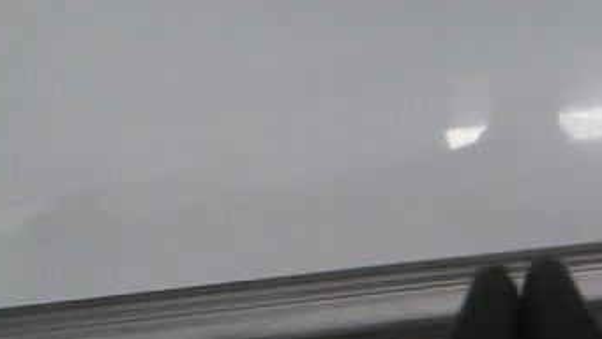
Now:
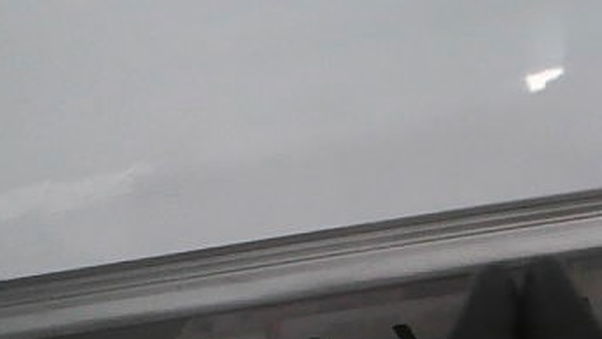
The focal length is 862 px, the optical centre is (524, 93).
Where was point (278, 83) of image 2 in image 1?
[193, 132]
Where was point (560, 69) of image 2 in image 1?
[481, 131]
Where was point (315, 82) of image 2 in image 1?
[231, 132]
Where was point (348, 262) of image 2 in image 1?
[252, 316]
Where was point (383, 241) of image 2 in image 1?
[290, 296]
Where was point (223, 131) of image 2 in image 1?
[132, 177]
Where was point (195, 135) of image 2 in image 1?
[102, 179]
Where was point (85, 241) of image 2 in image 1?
out of view
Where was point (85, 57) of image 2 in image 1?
out of view
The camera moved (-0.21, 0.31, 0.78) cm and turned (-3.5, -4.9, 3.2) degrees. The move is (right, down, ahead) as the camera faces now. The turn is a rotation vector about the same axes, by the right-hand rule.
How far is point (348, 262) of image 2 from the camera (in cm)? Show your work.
Same point in image 1: (252, 316)
Lens distortion: small
With the camera's turn undone = (252, 316) rotated by (3.5, 4.9, -3.2) degrees = (345, 269)
Parallax in y = 269 - 262 = 7 px, too small to triangulate
Depth by eye ~ 26.3 cm
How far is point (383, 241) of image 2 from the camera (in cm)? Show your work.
Same point in image 1: (290, 296)
Lens distortion: small
With the camera's turn undone = (290, 296) rotated by (3.5, 4.9, -3.2) degrees = (380, 248)
Parallax in y = 248 - 241 = 7 px, too small to triangulate
Depth by eye ~ 26.2 cm
